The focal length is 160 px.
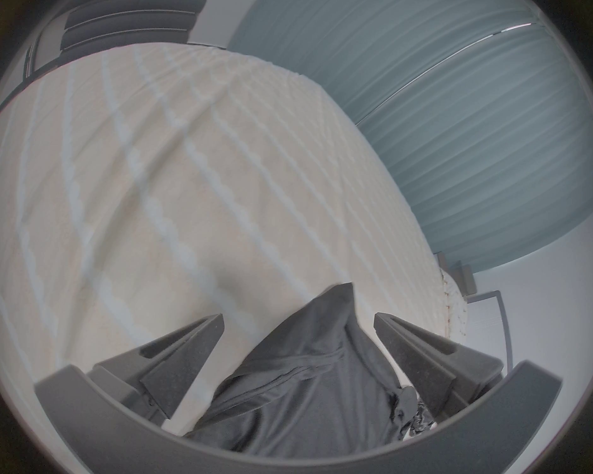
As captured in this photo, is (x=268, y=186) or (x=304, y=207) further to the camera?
(x=304, y=207)

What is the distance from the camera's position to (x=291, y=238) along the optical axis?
213mm

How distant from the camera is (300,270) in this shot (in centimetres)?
20.3

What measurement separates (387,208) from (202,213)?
56.6 centimetres

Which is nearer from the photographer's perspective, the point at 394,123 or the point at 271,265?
the point at 271,265

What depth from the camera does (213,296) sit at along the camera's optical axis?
0.13m

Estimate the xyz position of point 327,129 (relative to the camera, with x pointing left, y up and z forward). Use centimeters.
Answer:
(-9.7, 34.1, 45.7)

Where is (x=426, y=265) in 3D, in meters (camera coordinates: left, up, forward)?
(-0.641, -0.143, 0.673)

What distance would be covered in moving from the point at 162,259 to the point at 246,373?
12.4cm

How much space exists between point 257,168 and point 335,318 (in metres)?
0.23

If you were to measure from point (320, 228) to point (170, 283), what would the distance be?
0.687 feet

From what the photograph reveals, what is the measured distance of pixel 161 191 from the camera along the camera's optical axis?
129 mm

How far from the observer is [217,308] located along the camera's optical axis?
131 mm

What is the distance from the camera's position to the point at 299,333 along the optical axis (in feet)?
0.53

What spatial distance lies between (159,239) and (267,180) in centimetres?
15.4

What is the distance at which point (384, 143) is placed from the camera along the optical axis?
1015 millimetres

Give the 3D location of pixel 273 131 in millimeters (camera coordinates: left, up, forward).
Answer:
(44, 201, 276)

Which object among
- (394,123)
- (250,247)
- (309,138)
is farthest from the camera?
(394,123)

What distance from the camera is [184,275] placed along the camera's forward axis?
123 mm

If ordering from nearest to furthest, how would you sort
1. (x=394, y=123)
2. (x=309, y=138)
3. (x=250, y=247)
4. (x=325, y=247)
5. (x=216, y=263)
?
(x=216, y=263), (x=250, y=247), (x=325, y=247), (x=309, y=138), (x=394, y=123)

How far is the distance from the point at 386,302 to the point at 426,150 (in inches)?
46.76

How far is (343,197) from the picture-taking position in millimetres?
343

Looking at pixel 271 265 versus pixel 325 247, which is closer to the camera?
pixel 271 265
